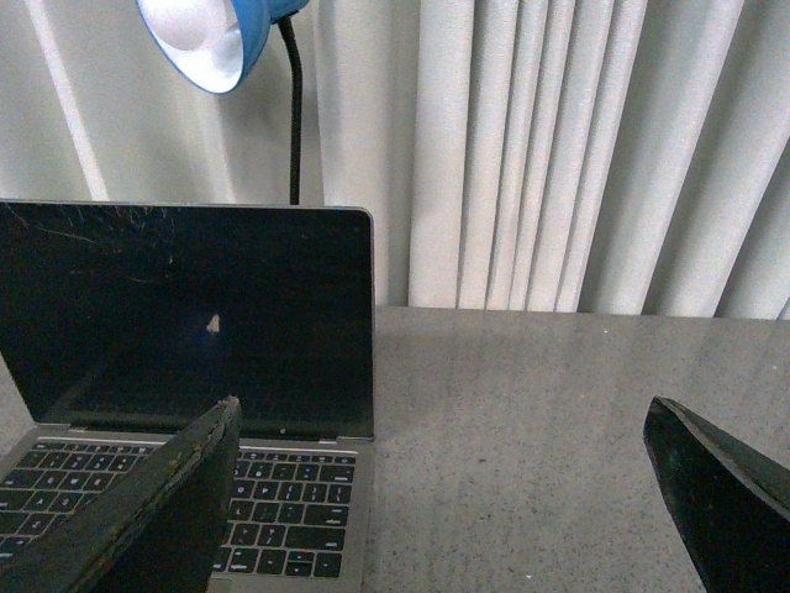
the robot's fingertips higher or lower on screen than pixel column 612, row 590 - Higher.
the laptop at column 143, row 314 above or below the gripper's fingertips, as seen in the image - Above.
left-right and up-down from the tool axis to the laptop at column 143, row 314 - Left: 0.199 meters, down: 0.123 meters.
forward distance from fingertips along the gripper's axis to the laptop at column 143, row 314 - 0.238 meters.
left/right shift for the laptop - Left: 0.199 meters.
